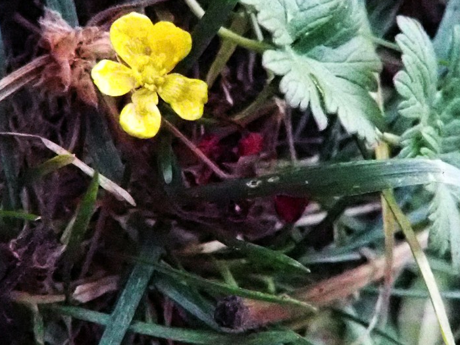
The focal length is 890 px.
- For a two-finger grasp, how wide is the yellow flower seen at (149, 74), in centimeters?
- roughly 1.9 centimeters
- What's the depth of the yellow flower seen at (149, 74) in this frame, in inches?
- roughly 5.6 inches
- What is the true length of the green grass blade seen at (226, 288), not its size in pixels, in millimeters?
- roughly 30 millimeters
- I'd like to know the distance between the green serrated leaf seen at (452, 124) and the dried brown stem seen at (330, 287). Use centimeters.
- roughly 3.6 centimeters
